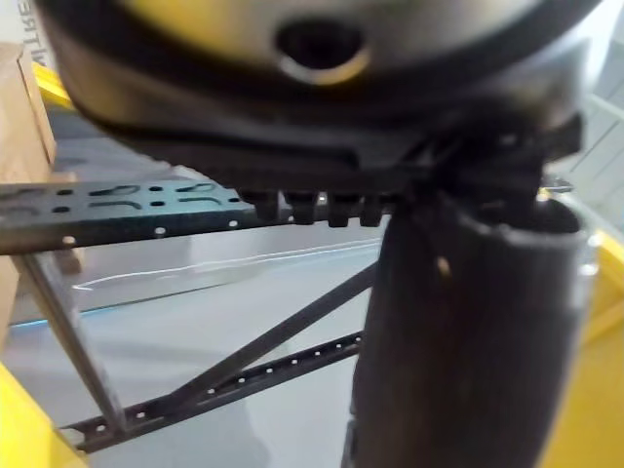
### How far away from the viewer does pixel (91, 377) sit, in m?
0.38 metres

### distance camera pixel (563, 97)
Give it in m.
0.04 metres

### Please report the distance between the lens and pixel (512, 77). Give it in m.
0.04 metres

